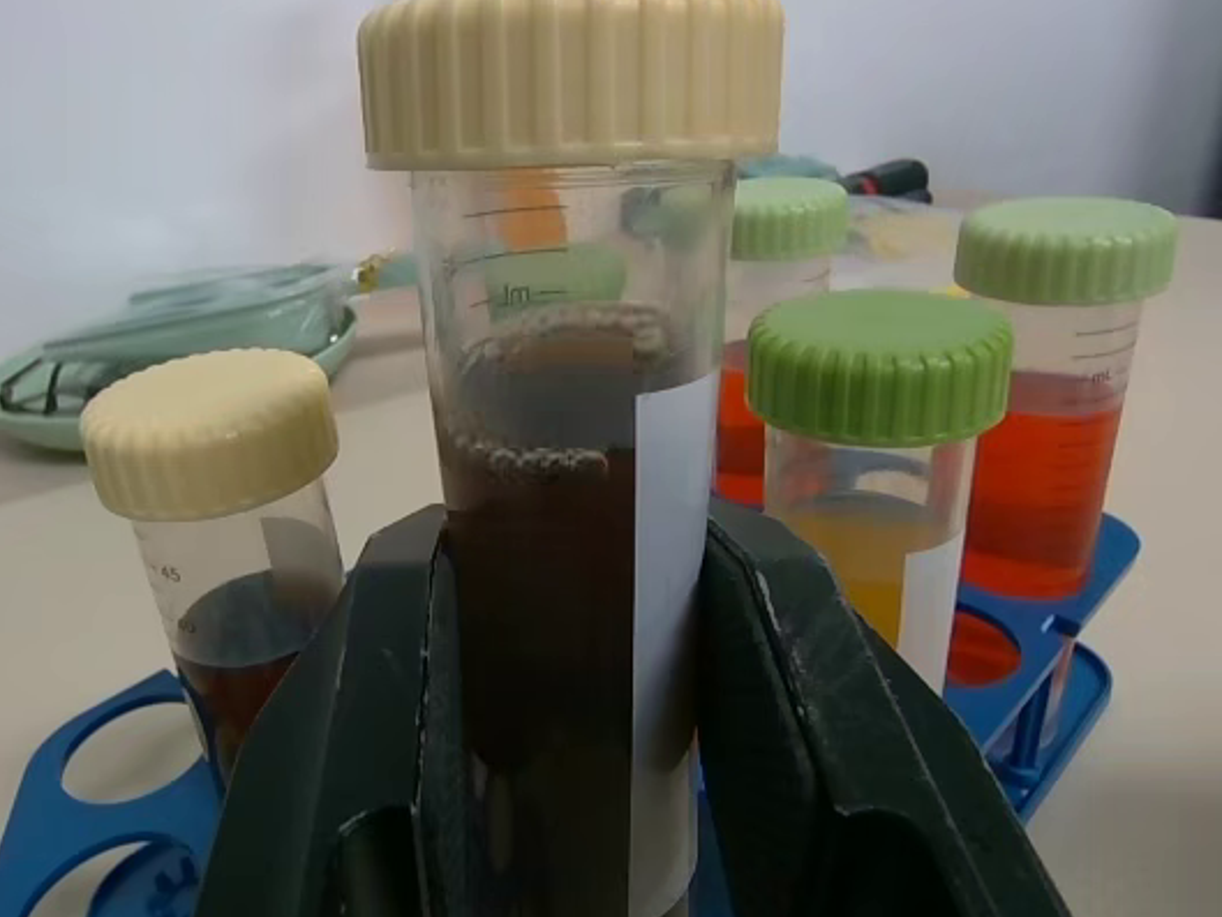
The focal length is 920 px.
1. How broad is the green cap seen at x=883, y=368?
It measures about 3.4 cm.
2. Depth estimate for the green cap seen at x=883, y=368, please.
Estimated at 11.7 cm.
